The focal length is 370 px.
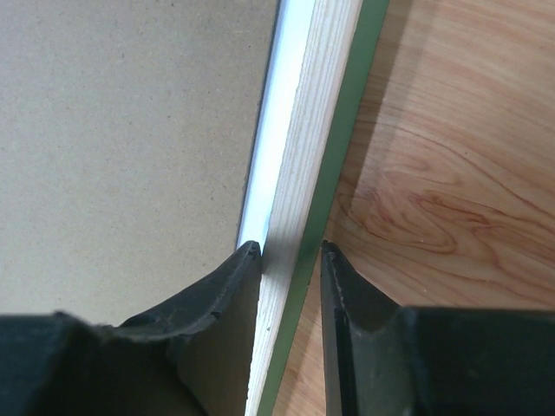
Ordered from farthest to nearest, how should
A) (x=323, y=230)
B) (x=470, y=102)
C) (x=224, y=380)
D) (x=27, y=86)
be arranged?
(x=27, y=86) → (x=323, y=230) → (x=470, y=102) → (x=224, y=380)

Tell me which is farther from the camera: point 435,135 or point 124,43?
point 124,43

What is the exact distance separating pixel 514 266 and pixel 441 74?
6.5cm

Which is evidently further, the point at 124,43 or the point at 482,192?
the point at 124,43

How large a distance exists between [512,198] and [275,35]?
10.1 centimetres

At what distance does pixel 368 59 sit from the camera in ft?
0.394

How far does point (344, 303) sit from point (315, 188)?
0.196ft

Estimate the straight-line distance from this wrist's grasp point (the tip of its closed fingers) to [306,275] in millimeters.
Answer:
17

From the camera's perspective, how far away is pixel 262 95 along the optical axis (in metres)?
0.152

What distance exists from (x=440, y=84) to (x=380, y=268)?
2.74 inches

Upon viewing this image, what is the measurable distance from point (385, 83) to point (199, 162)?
3.74 inches

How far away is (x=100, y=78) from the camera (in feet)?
0.589

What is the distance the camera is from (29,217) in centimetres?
22.9

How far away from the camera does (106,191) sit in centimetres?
20.3

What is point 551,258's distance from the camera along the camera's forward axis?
0.107 meters

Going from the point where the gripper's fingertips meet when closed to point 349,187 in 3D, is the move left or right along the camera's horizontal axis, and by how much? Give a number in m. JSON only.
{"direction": "right", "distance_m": 0.024}

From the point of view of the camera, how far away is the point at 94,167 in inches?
7.84

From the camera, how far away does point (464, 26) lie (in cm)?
10.4

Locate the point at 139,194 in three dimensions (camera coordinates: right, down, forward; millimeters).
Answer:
(-71, -7, 197)

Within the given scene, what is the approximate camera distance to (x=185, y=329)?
2.63 inches

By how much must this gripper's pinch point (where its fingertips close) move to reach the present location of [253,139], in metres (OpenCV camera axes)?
(-0.014, -0.047, 0.012)

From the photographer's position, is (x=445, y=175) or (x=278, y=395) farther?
(x=278, y=395)

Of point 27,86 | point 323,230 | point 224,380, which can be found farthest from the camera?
point 27,86

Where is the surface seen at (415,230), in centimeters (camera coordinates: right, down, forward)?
(4.9, 0.8, 12.9)

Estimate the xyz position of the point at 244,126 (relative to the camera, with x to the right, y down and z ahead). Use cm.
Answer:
(-1.4, -3.5, 16.1)

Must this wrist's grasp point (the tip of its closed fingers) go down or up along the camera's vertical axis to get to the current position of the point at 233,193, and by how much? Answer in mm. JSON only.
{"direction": "up", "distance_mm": 24}

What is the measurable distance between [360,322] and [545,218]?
76mm
